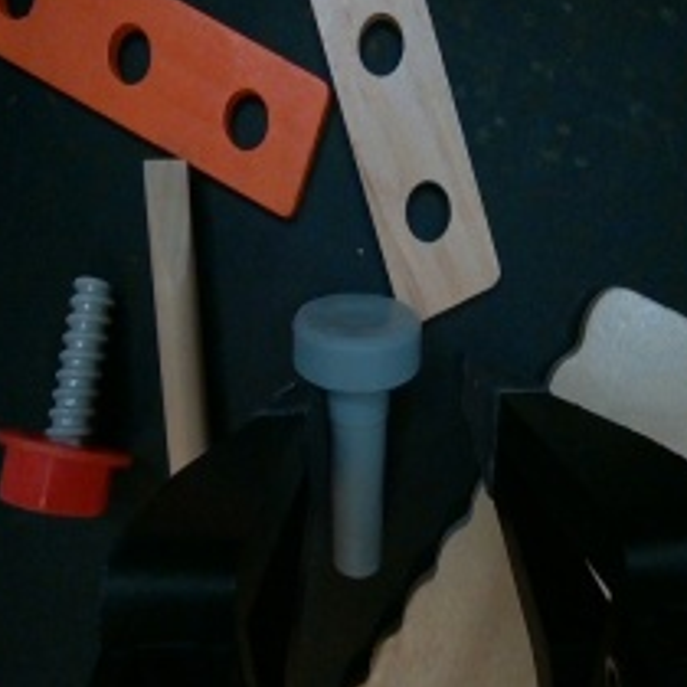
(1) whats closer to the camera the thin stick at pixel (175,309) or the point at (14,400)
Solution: thin stick at pixel (175,309)
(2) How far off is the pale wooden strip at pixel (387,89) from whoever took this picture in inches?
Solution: 5.6
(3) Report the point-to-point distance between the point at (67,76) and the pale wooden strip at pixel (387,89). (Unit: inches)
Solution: 3.7
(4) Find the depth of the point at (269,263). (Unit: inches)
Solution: 6.0
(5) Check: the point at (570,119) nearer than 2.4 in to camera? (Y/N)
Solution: N
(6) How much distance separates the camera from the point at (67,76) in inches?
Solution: 6.0
